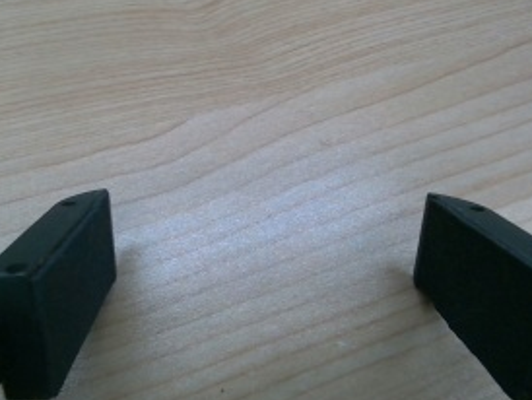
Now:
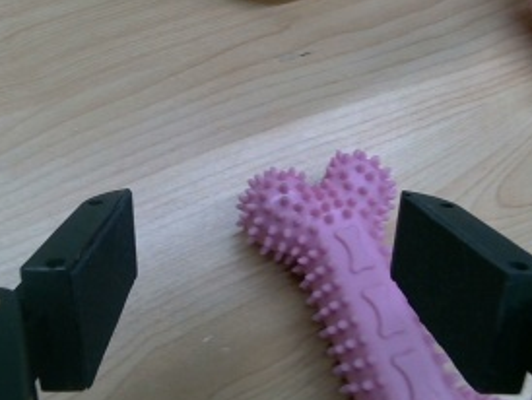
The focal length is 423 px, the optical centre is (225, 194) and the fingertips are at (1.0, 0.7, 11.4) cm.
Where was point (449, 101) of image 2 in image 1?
out of view
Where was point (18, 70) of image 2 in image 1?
[228, 49]
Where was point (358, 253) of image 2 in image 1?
out of view
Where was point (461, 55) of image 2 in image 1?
out of view
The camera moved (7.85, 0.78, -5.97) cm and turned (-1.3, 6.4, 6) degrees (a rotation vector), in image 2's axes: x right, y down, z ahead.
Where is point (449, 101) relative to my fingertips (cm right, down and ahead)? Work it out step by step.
Match in image 1: out of view, so can't triangulate
Estimated depth ≈ 20.3 cm
Right of the camera = (x - centre x) × depth / focal length = (449 - 225) × 20.3 / 423 = 10.7 cm
Down from the camera = (y - centre y) × depth / focal length = (101 - 194) × 20.3 / 423 = -4.5 cm
Offset = (right, down, depth) - fingertips = (10.7, -4.5, 20.3) - (1.0, 0.7, 11.4) = (9.7, -5.2, 8.9) cm
Between the fingers? no
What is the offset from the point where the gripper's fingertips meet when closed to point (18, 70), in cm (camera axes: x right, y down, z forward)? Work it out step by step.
Match in image 1: (228, 49)
Lens distortion: small
Corrected for the turn = (228, 49) rotated by (1.3, -6.4, -6) degrees = (165, 40)
Parallax in x = 165 - 18 = 147 px
Pixels from centre = 165 - 225 = -60 px
Depth = (focal length × move right - pixels from centre × move ahead) / parallax = (423 × 7.85 - (-60) × (-5.97)) / 147 = (3320.55 - 358.2) / 147 = 2962.35 / 147 = 20.2 cm
Right of the camera = (x - centre x) × depth / focal length = (18 - 225) × 20.2 / 423 = -9.9 cm
Down from the camera = (y - centre y) × depth / focal length = (70 - 194) × 20.2 / 423 = -5.9 cm
Offset = (right, down, depth) - fingertips = (-9.9, -5.9, 20.2) - (1.0, 0.7, 11.4) = (-10.9, -6.6, 8.8) cm
Between the fingers? no
